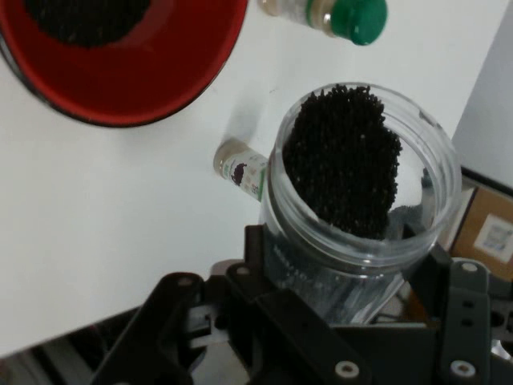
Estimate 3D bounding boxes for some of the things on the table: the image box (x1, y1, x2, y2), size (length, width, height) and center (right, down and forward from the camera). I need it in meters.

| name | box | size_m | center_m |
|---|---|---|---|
| spice bottle | [214, 139, 268, 201] | [0.036, 0.011, 0.057] | [-0.014, -0.025, 0.426] |

